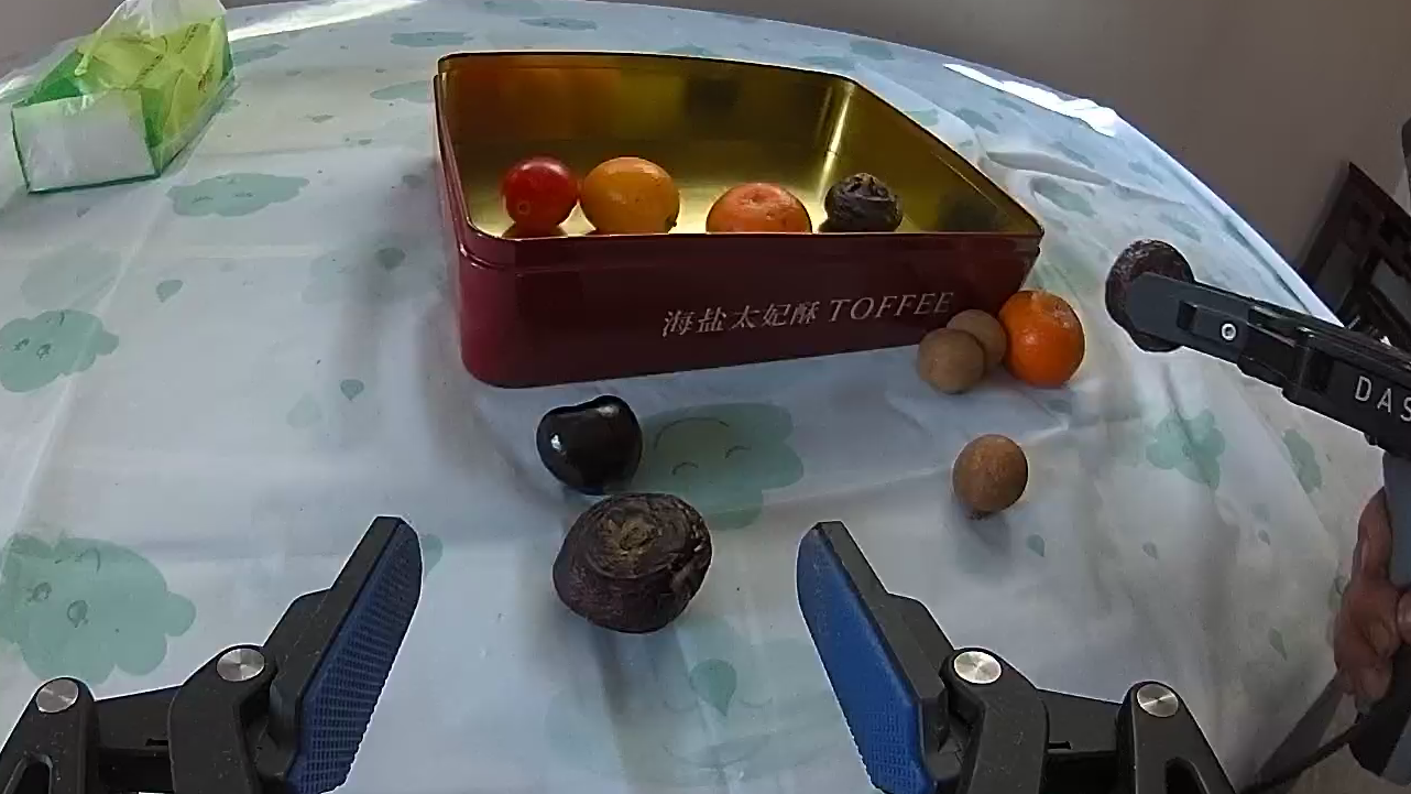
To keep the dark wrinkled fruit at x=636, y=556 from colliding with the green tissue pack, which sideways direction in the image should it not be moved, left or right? left
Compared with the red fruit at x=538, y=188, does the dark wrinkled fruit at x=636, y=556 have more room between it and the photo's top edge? yes
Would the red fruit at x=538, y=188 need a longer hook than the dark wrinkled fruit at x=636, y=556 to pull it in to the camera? yes
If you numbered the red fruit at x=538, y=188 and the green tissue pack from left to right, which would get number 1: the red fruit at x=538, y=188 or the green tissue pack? the green tissue pack
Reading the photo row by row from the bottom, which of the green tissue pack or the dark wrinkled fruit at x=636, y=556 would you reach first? the dark wrinkled fruit
